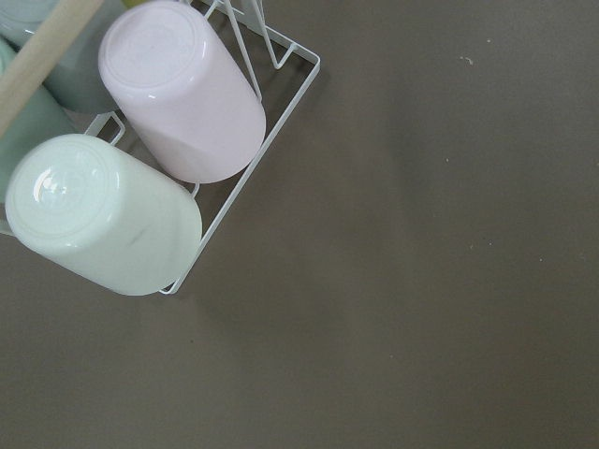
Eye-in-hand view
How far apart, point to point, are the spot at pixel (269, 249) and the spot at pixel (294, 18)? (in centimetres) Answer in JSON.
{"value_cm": 20.0}
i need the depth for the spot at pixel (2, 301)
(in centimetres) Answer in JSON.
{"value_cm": 33.4}
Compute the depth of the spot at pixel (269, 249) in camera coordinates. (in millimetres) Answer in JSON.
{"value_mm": 343}
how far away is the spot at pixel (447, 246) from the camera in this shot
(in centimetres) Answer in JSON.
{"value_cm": 34.4}
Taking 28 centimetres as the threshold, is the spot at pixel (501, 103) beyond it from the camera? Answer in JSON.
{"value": true}
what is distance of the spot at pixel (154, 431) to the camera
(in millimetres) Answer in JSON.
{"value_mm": 321}
